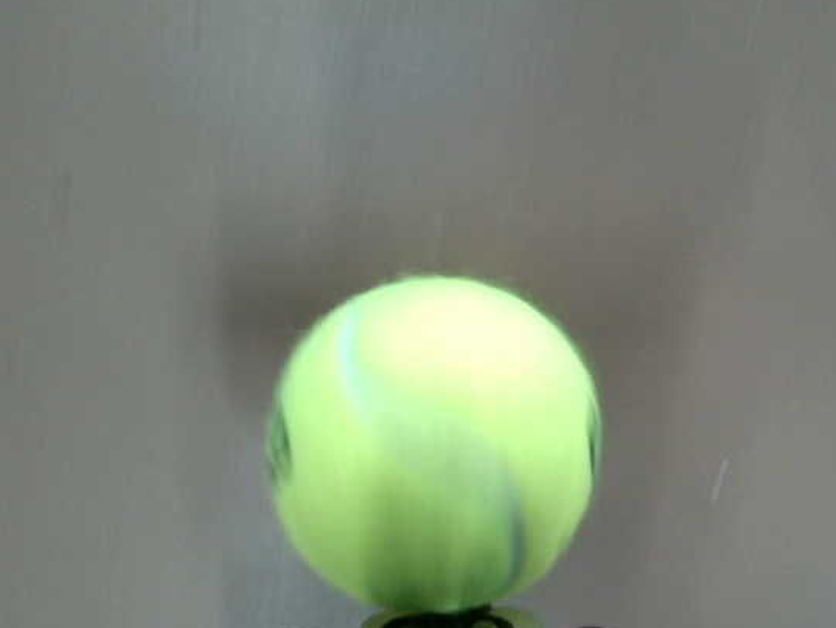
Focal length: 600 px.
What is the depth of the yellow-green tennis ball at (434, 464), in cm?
13.3
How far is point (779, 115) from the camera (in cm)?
15.4
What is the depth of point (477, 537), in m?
0.128
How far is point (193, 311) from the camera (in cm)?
14.4
